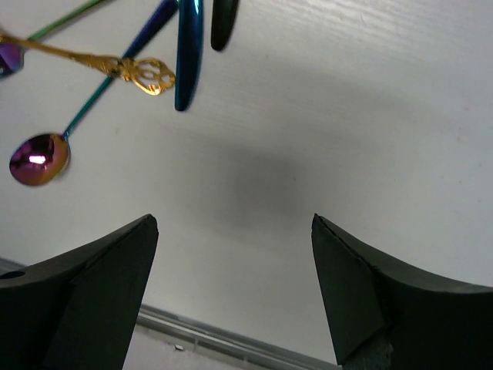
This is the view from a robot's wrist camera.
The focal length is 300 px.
| the iridescent spoon at (16, 65) left/right of gripper | left |
| the iridescent spoon at (16, 65) forward distance from tips along the gripper's axis | 0.147 metres |
